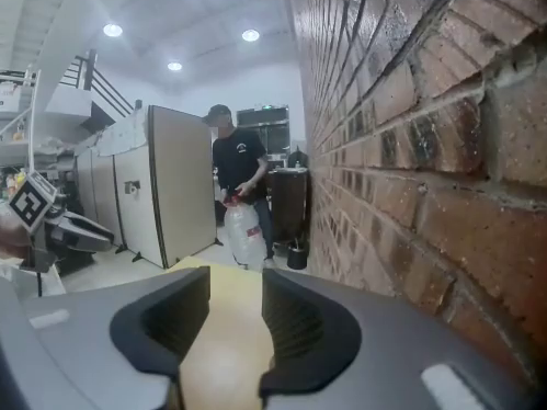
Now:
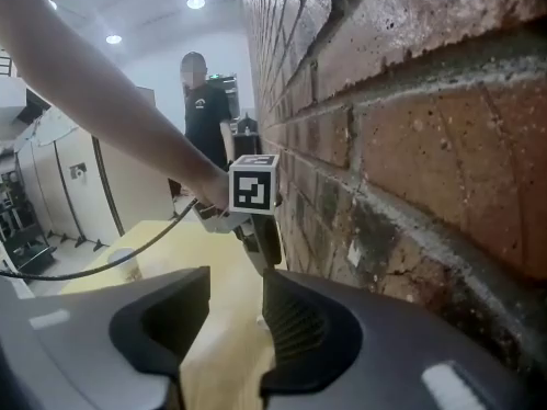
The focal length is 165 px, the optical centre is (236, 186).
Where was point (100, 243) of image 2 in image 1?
[140, 256]
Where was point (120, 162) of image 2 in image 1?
[172, 187]
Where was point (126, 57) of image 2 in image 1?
[185, 84]
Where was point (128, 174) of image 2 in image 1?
[178, 198]
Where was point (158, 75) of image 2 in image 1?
[213, 103]
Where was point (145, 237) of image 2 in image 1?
hidden
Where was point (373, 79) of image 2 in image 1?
moved
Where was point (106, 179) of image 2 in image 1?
[157, 199]
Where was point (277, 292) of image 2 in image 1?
on the gripper
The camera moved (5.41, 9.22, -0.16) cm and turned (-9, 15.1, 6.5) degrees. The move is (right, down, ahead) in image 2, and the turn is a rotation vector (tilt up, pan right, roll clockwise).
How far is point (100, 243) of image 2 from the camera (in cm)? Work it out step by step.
In image 1: (140, 256)
Lens distortion: too large to triangulate
Depth by eye: about 167.3 cm
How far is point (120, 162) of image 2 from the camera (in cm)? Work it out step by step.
In image 1: (172, 187)
Lens distortion: too large to triangulate
Depth by eye: about 152.3 cm
